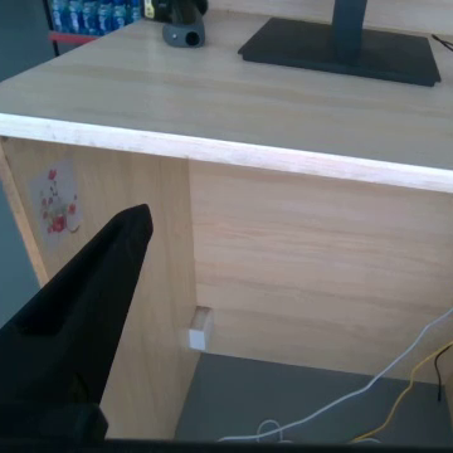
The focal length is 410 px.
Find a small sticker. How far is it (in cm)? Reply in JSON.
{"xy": [53, 188], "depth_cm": 43.6}
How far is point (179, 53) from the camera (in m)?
0.44
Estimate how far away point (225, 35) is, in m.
0.50
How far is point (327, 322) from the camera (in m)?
1.05
